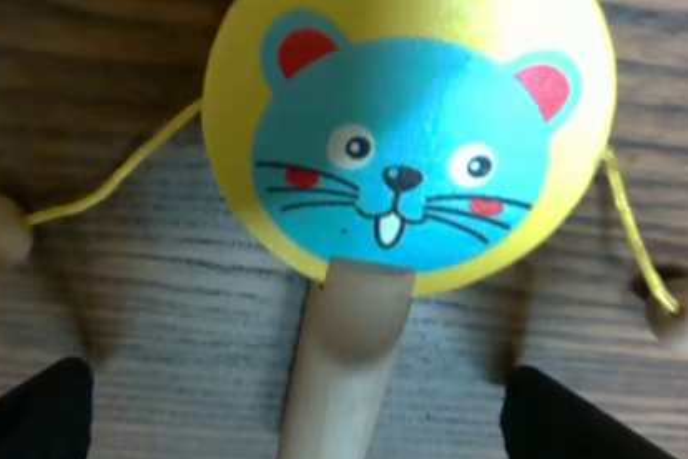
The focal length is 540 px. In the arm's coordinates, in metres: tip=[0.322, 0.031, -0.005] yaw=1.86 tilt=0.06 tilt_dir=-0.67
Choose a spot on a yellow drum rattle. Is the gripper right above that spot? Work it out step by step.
Yellow drum rattle: pixel (411, 83)
Going straight down, the gripper lands at: (295, 384)
Error right in the image ≈ 0.014 m
Error up in the image ≈ 0.056 m
Image right, in the arm's axes = (cos(yaw), sin(yaw)) = (cos(1.86), sin(1.86)) = (-0.285, 0.958)
Image up, in the arm's axes = (-sin(yaw), cos(yaw)) = (-0.958, -0.285)
Move = error right · image right + error up · image up = 0.014 · (-0.285, 0.958) + 0.056 · (-0.958, -0.285) = (-0.058, -0.003) m
New position = tip + move = (0.322, 0.031) + (-0.058, -0.003) = (0.264, 0.028) m
Length of the move = √((-0.058)² + (-0.003)²) = 0.058 m
Lined up (within 0.02 m)? 0.058 ≥ 0.02, so no
